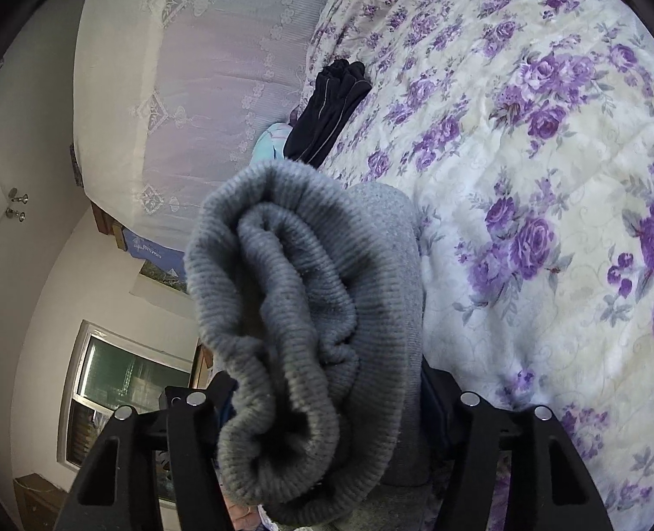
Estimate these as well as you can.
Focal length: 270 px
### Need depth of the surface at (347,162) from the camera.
11.6 inches

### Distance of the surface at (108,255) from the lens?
64.7 inches

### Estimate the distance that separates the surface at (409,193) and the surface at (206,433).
6.2 inches

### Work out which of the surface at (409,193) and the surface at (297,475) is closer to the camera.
the surface at (297,475)

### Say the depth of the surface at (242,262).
2.8 inches

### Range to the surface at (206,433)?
2.5 inches

